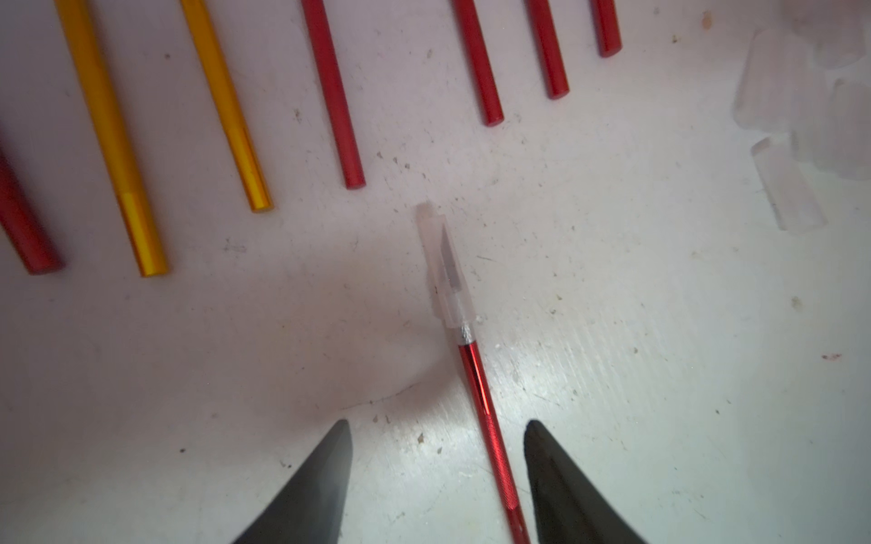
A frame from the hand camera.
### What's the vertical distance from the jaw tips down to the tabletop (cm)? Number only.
3.0

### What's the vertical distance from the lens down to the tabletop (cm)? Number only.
12.2

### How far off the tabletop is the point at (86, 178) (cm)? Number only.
0.0

